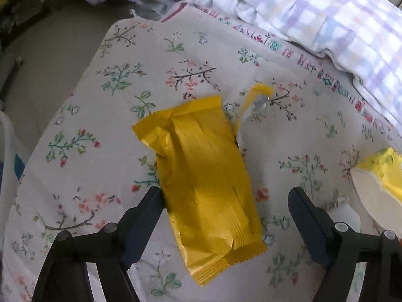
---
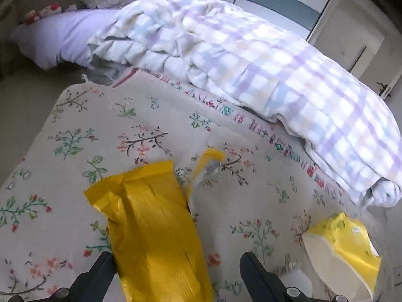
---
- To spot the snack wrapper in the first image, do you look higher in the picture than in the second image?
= yes
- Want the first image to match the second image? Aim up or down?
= up
